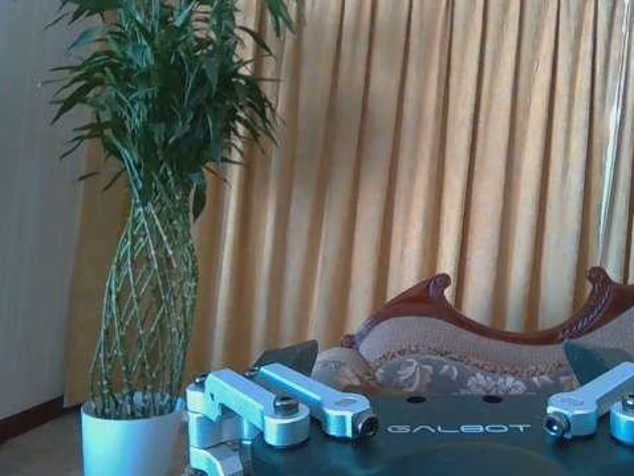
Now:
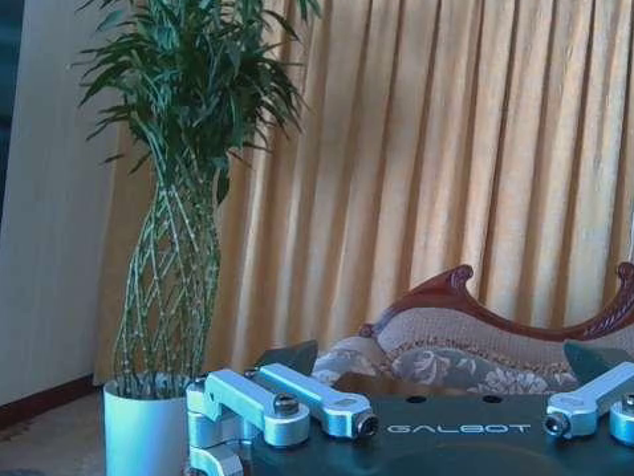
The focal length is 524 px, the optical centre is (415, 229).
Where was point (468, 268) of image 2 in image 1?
[446, 276]
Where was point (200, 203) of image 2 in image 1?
[177, 219]
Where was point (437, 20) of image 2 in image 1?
[407, 34]
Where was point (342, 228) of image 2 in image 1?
[319, 240]
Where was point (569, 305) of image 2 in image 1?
[542, 309]
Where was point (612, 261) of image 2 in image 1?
[581, 266]
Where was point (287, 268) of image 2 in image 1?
[263, 281]
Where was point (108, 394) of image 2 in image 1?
[85, 415]
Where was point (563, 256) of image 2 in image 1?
[535, 262]
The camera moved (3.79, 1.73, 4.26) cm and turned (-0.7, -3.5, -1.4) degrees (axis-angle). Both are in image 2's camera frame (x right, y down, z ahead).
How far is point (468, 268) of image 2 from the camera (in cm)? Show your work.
Same point in image 1: (446, 276)
Lens distortion: small
Corrected for the turn = (446, 276) rotated by (0.7, 3.5, 1.4) degrees = (477, 271)
Disparity in x = 477 - 468 = 9 px, too small to triangulate
Depth ≈ 185.3 cm
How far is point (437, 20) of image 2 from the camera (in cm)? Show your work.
Same point in image 1: (407, 34)
Lens distortion: small
Corrected for the turn = (407, 34) rotated by (0.7, 3.5, 1.4) degrees = (444, 27)
Disparity in x = 444 - 437 = 7 px, too small to triangulate
Depth ≈ 239.9 cm
